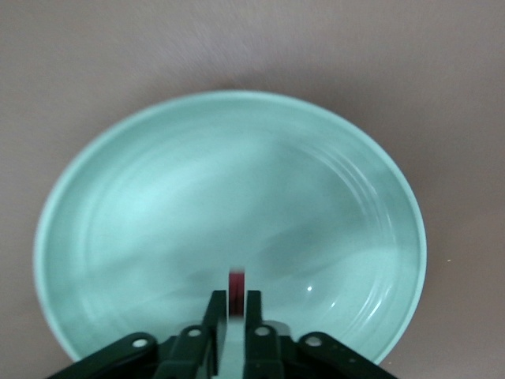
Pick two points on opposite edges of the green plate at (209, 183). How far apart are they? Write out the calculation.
Actual size ≈ 18.3 cm
Edge pixels: (40, 223), (423, 227)
Apparent size = √((423 - 40)² + (227 - 223)²) = 383 px
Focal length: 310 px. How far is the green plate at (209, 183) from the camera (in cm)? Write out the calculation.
Depth = focal length × actual size / apparent size = 310 × 18.3 / 383 = 14.8 cm
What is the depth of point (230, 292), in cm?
15.6
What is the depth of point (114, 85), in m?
0.145
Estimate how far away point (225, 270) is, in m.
0.173
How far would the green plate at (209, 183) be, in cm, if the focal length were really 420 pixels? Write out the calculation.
Depth = focal length × actual size / apparent size = 420 × 18.3 / 383 = 20.1 cm
